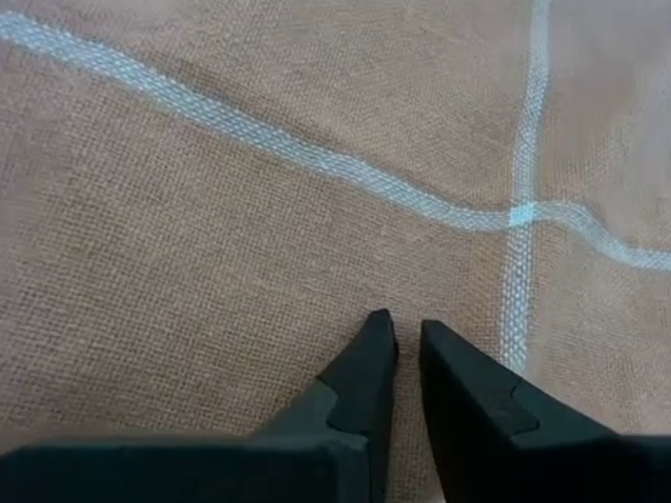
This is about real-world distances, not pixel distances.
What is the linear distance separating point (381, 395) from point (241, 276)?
0.156 ft

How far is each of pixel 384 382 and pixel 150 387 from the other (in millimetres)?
50

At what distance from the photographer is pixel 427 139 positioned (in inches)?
5.05

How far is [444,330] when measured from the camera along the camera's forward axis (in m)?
0.096

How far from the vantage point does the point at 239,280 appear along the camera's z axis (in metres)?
0.106

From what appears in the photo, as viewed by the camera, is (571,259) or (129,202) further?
(571,259)

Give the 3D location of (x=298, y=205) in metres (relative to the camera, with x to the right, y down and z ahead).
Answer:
(-0.009, -0.011, 0.113)

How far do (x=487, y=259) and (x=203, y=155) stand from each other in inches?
3.01

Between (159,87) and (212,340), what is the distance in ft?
0.194

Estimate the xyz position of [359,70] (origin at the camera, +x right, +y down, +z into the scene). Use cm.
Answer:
(0.7, -5.0, 12.7)

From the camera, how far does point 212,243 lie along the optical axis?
0.106 meters

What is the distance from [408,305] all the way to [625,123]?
105 mm

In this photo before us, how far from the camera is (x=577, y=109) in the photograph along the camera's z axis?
0.483 feet

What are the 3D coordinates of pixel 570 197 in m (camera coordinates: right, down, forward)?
(0.071, -0.016, 0.137)

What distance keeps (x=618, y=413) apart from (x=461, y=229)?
71 mm

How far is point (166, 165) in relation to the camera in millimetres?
107

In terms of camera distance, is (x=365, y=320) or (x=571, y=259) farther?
(x=571, y=259)

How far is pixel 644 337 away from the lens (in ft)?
0.444

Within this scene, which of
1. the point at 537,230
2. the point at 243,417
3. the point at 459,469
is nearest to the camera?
the point at 459,469

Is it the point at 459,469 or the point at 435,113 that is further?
the point at 435,113

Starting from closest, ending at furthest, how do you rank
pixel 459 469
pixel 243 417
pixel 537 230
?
pixel 459 469 < pixel 243 417 < pixel 537 230

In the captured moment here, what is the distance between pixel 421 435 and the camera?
106 millimetres

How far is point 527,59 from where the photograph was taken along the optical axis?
14.8 cm
